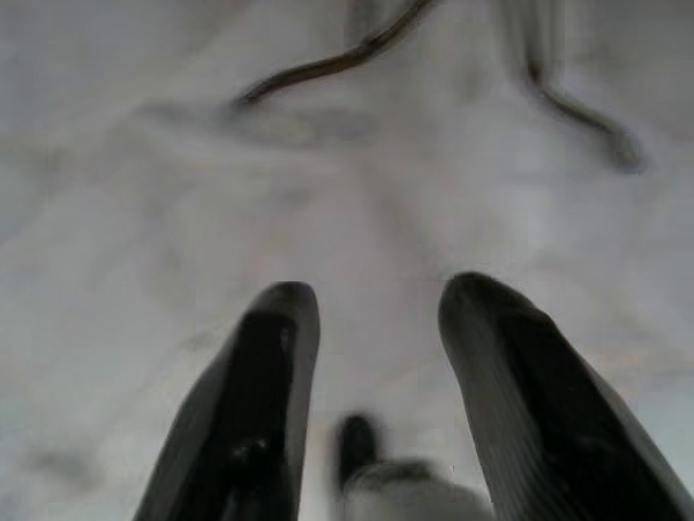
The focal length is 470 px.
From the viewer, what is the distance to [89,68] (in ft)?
2.698

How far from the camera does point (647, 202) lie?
2.575ft

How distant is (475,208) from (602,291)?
0.246 meters

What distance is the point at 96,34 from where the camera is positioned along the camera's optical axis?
2.748 feet

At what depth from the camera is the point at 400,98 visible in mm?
809

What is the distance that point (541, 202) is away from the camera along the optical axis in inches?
30.72

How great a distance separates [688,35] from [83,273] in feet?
3.718

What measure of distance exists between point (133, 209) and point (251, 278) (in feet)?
0.770

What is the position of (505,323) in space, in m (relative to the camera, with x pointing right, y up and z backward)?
(0.025, -0.010, -0.075)

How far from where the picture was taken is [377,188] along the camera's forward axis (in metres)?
0.776

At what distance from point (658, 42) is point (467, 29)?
34.7 centimetres

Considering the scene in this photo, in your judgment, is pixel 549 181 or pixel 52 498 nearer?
pixel 52 498

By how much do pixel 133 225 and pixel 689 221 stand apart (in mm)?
930

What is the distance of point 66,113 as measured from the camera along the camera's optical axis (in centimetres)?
80.5

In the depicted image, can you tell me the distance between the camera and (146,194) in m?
0.772

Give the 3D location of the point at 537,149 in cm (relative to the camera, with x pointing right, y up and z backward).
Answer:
(32.6, 19.1, -79.5)

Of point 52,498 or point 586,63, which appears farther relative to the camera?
point 586,63

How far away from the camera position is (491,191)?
0.781m

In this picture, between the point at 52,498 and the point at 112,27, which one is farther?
the point at 112,27

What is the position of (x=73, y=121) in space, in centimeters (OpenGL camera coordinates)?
(-47.5, 24.1, -80.2)

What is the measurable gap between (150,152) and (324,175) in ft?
0.977
